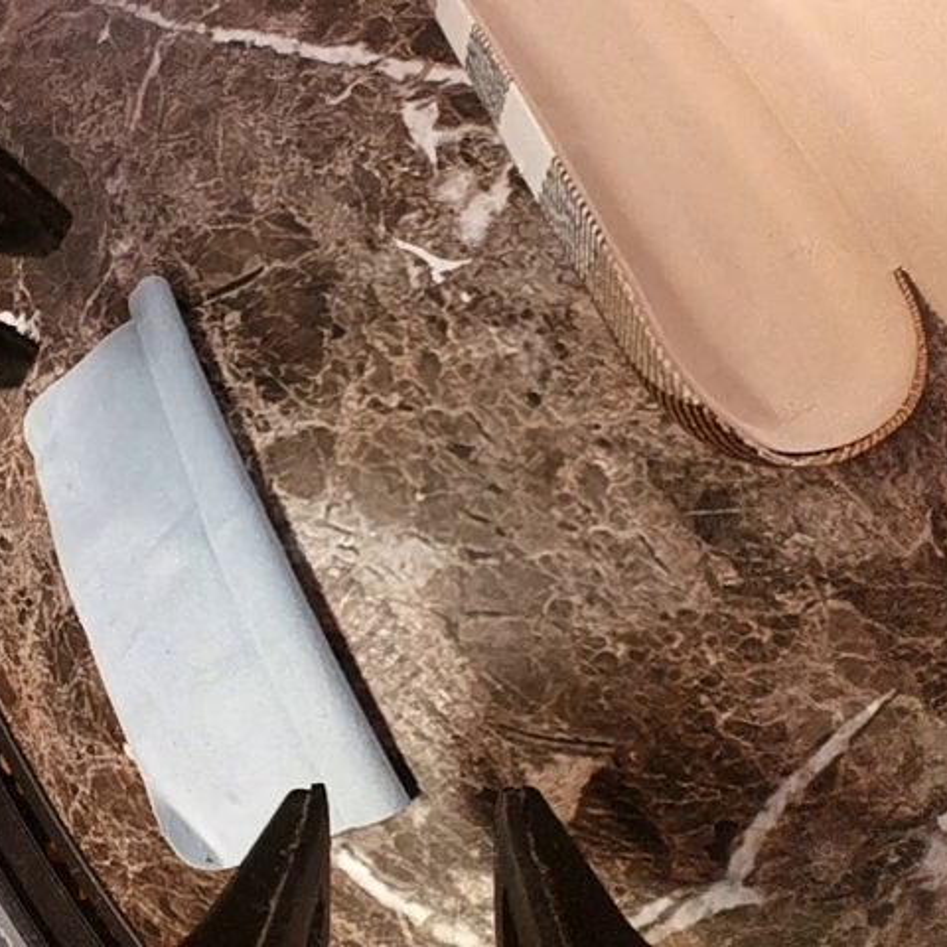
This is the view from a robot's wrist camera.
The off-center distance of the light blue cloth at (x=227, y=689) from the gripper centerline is 4.1 centimetres to the left.
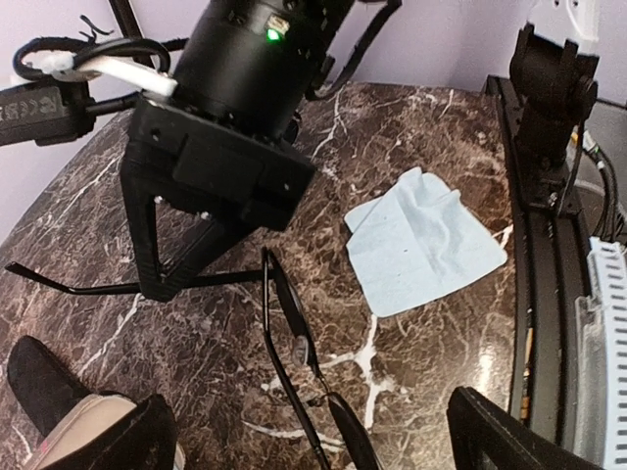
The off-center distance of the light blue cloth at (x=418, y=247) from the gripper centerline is 9.4 centimetres to the right.
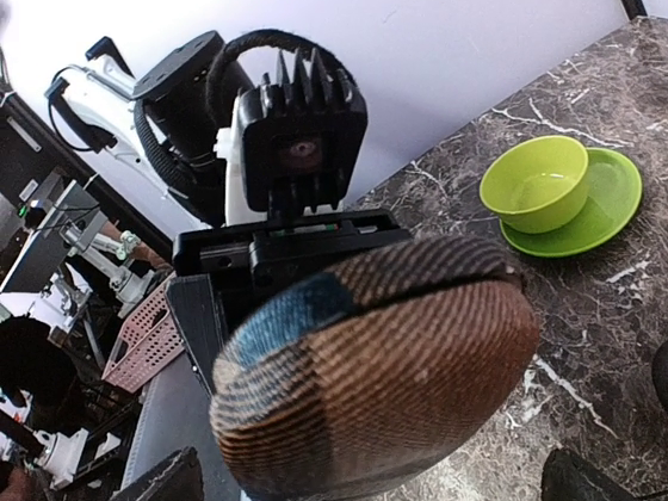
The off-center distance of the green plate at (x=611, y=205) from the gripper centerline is 22.0 centimetres to the right.
